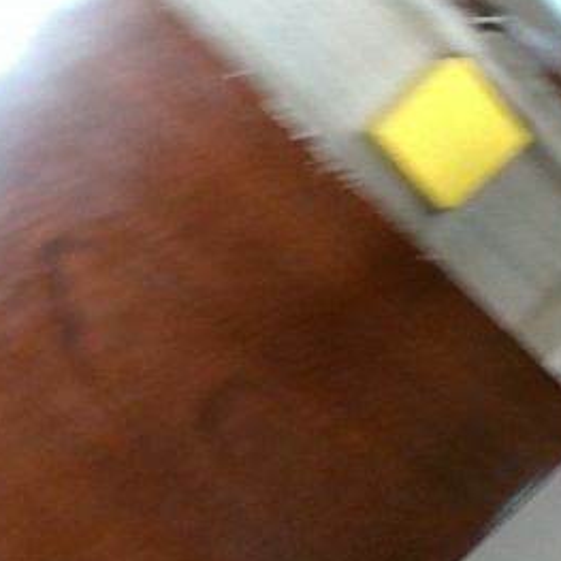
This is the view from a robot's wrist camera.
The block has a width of 2 in.
